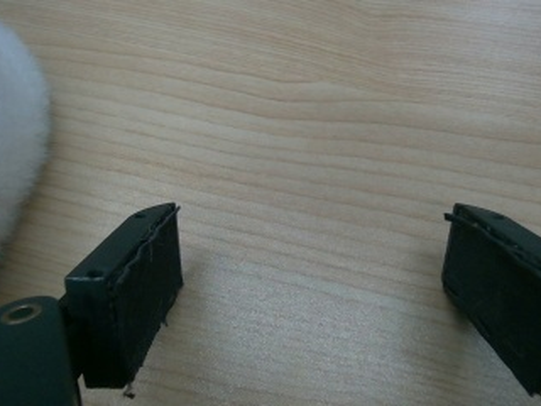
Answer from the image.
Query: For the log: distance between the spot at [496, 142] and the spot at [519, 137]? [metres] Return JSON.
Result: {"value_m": 0.009}
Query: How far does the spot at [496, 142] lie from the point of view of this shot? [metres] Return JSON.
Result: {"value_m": 0.124}
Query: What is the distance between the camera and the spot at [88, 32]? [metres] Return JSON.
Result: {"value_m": 0.157}
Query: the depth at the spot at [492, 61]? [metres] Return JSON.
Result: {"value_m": 0.143}
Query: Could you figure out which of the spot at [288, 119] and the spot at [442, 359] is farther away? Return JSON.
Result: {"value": "spot at [288, 119]"}
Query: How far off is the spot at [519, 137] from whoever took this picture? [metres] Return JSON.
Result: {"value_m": 0.124}
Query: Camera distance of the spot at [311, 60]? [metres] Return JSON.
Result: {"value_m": 0.145}
